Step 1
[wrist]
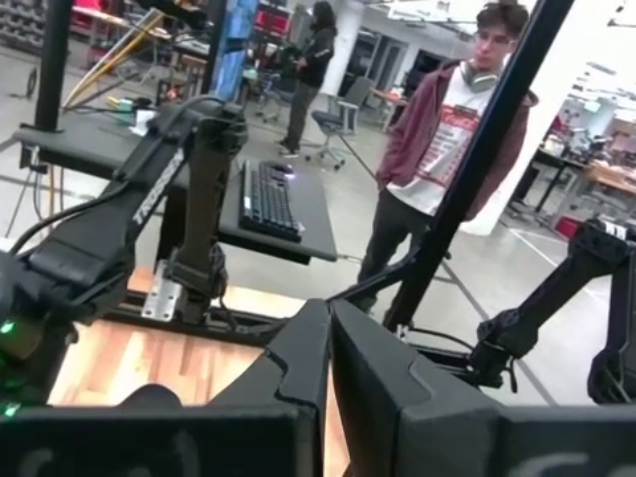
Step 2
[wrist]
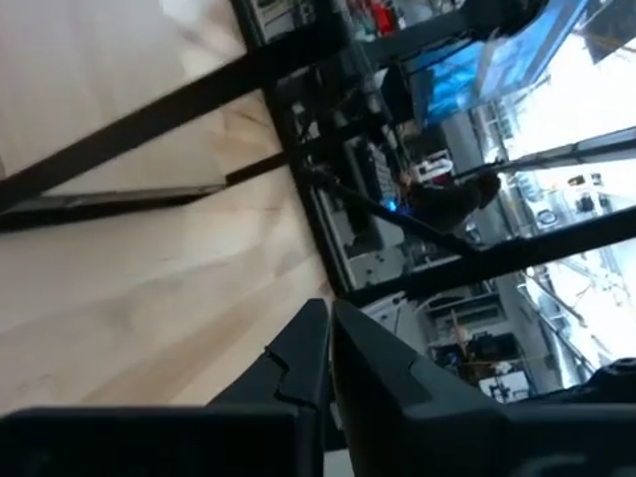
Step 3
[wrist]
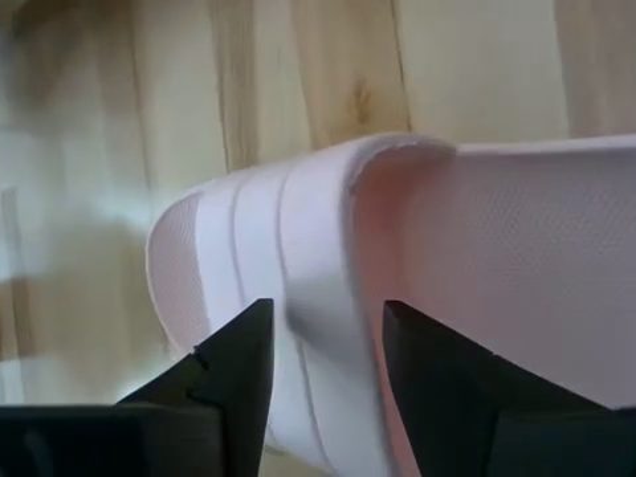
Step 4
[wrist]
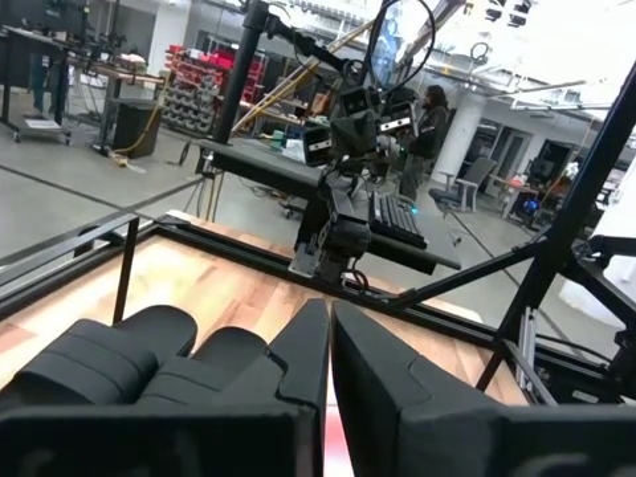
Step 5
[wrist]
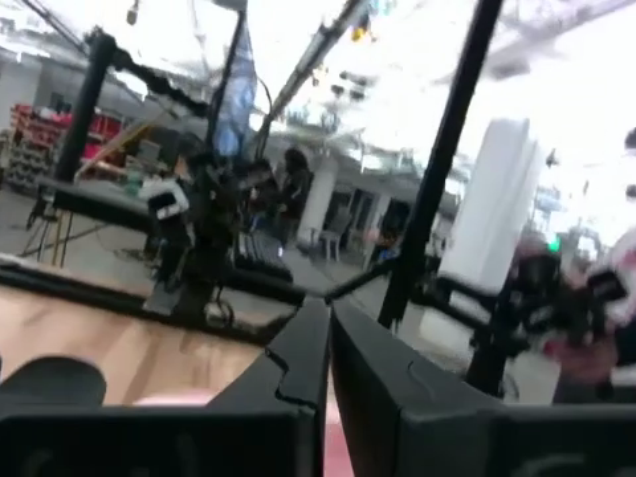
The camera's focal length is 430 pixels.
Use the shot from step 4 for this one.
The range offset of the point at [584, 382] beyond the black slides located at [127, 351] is 0.527 m.
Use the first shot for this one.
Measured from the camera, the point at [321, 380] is 0.065 m away.
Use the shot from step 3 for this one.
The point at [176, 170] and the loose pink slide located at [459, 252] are 0.140 m apart.
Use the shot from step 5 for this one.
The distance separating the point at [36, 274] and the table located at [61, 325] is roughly 0.208 m.
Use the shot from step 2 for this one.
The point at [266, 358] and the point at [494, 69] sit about 1.436 m from each other.
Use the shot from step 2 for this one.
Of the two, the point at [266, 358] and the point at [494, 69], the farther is the point at [494, 69].
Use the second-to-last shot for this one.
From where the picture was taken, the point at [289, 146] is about 1.481 m away.
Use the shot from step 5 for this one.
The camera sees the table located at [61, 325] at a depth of 0.660 m.
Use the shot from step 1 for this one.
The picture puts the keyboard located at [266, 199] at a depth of 1.232 m.
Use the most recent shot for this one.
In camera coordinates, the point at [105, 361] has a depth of 0.578 m.
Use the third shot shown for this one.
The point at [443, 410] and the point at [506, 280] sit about 0.079 m from each other.
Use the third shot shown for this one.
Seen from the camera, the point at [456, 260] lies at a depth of 0.148 m.
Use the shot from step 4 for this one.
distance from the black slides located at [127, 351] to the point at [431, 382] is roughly 0.355 m
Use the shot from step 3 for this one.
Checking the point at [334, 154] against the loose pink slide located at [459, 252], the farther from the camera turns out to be the loose pink slide located at [459, 252].
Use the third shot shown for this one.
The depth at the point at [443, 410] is 0.074 m.
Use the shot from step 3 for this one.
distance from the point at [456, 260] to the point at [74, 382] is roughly 0.236 m
